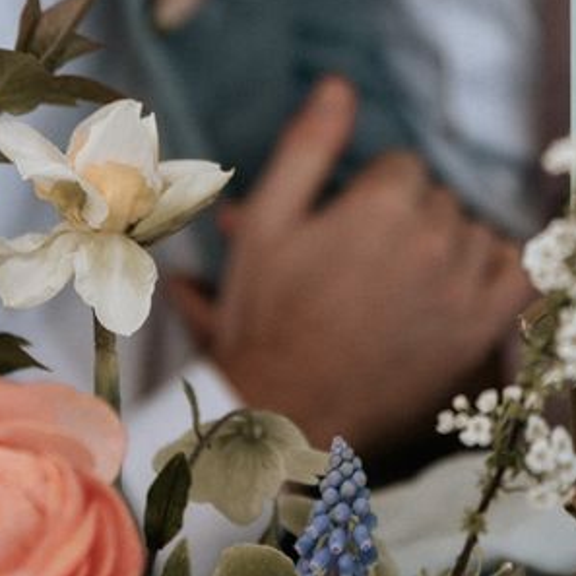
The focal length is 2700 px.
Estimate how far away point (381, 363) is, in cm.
126.7
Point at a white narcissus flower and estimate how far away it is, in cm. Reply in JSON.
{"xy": [96, 214], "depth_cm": 68.8}
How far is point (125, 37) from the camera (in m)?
1.14
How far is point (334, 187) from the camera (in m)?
1.25
